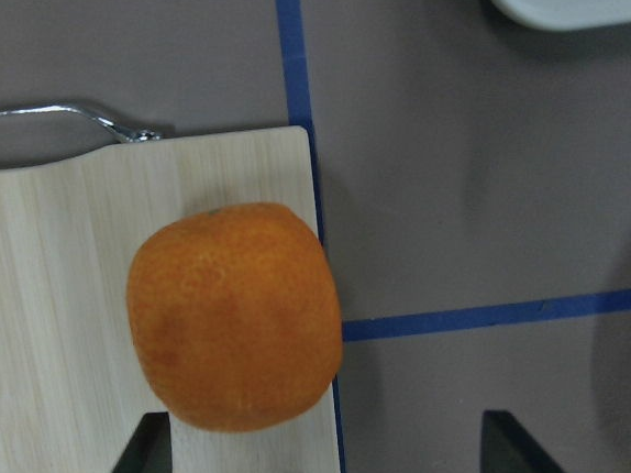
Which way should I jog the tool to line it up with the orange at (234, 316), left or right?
left
